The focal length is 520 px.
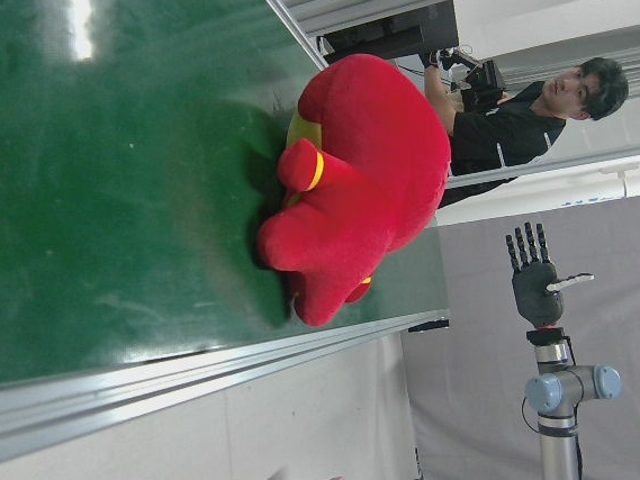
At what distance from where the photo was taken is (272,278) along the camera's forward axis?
32.0 centimetres

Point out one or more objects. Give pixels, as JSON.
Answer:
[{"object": "person", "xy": [507, 112]}]

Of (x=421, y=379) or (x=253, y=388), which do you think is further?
(x=421, y=379)

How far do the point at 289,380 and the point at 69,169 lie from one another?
69.6 cm

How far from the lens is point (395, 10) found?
2.061 ft

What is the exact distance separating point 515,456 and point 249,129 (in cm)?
161.2

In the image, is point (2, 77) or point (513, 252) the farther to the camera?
point (513, 252)

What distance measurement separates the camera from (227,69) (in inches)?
12.07

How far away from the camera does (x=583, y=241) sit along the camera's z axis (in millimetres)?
1581

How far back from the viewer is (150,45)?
0.762 feet

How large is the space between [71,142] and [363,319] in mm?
400

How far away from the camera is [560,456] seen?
1.107 m

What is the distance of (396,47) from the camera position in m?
1.182

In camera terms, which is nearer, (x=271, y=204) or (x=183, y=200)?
(x=183, y=200)

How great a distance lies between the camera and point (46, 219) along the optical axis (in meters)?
0.164

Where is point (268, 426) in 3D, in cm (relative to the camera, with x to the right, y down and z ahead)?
(-7.3, 26.4, 73.7)

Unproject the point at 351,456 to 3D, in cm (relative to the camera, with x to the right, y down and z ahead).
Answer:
(6.4, 44.0, 105.5)

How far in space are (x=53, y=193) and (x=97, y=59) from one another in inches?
2.41
